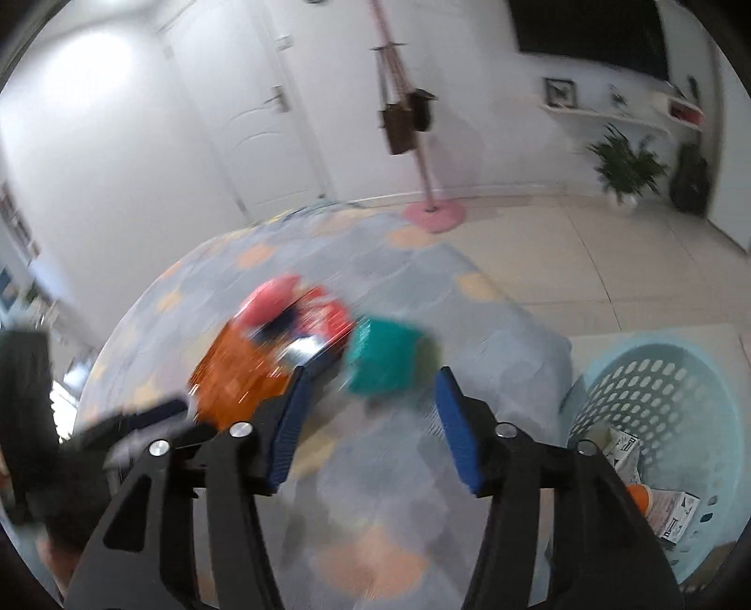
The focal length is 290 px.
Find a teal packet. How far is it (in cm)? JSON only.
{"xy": [385, 359], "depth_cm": 16.4}
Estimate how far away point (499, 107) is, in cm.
119.8
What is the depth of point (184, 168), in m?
1.557
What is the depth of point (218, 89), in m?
1.326
